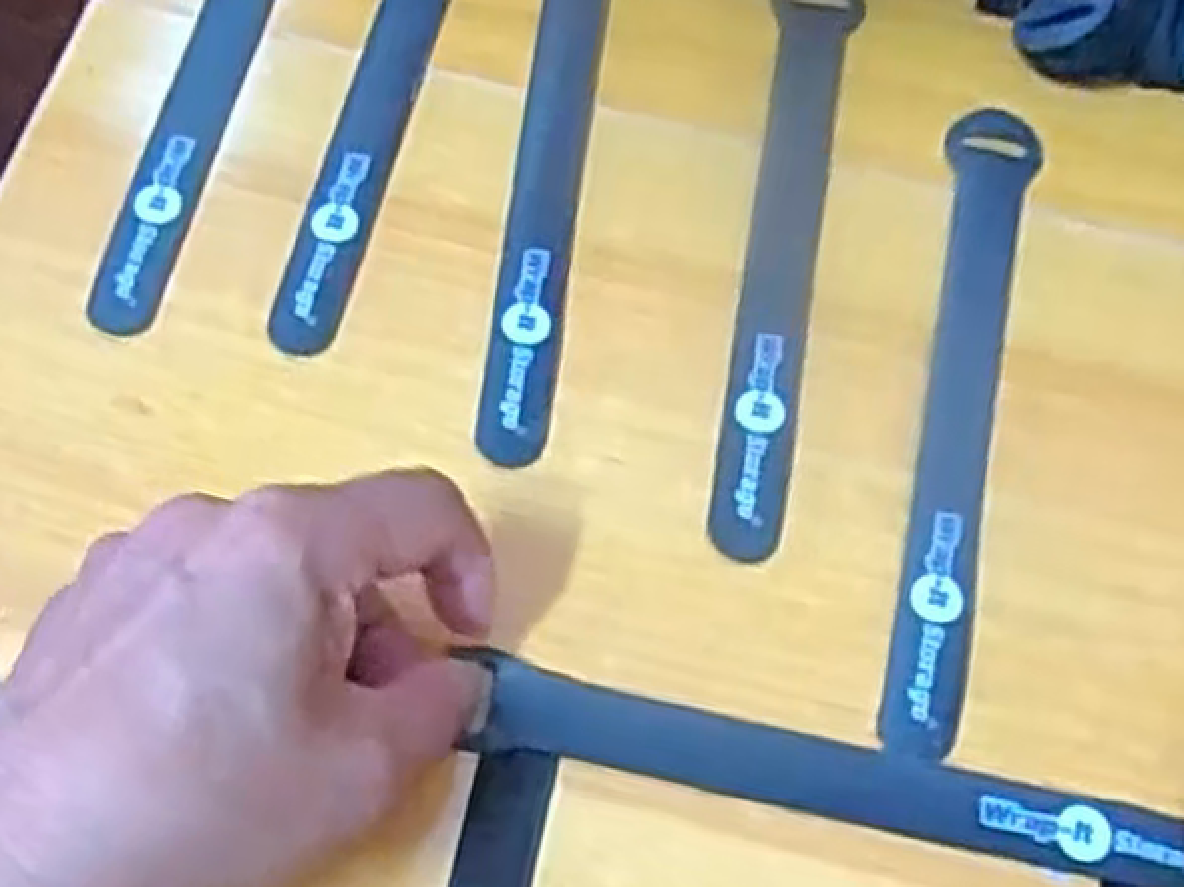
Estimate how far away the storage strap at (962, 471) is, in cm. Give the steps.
Edge pixels: (999, 111), (920, 758)
Actual span ≈ 17.6 cm
Span in the image = √((999 - 920)² + (758 - 111)²) = 652 px
Focal length ≈ 1430 px
Depth = focal length × actual span / span in the image = 1430 × 17.6 / 652 = 38.6 cm
